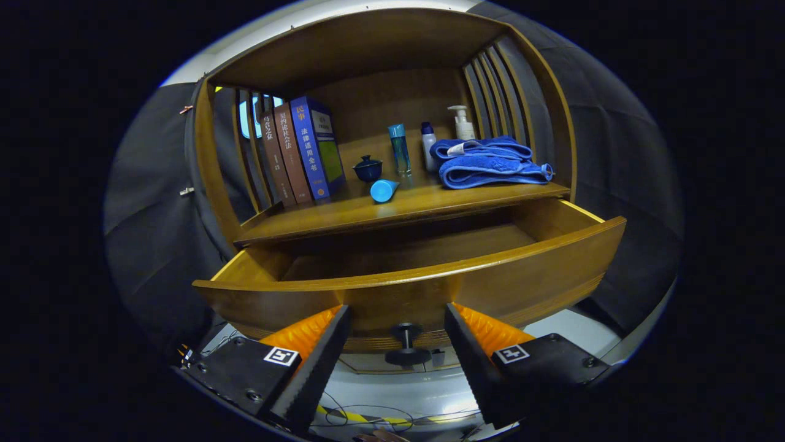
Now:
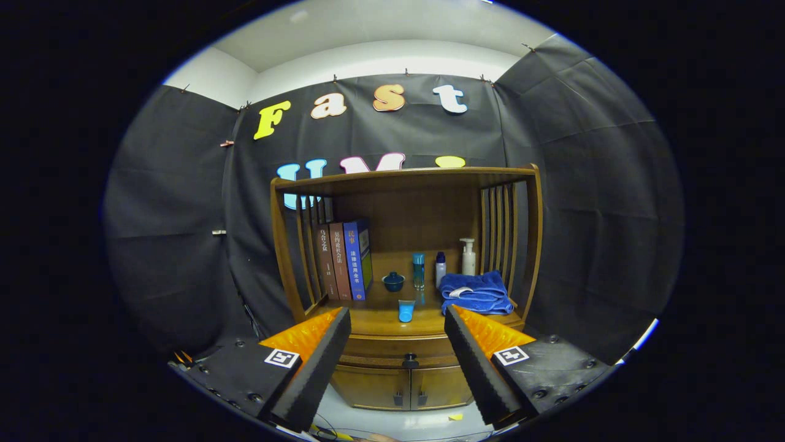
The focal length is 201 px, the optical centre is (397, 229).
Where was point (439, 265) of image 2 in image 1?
[426, 137]
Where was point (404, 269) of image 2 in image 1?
[382, 154]
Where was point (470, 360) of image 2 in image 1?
on the gripper
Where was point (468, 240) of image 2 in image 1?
[459, 108]
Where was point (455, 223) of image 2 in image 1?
[438, 98]
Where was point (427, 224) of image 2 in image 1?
[403, 101]
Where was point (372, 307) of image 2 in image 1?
[340, 200]
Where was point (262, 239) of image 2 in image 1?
[230, 182]
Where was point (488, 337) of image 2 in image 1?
on the gripper
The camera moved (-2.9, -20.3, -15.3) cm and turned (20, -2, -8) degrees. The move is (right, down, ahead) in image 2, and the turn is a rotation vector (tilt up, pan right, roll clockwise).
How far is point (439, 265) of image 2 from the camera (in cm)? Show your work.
Same point in image 1: (426, 137)
Lens distortion: too large to triangulate
Depth ≈ 62.5 cm
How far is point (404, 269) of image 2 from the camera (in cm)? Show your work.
Same point in image 1: (382, 154)
Lens distortion: too large to triangulate
Depth ≈ 72.9 cm
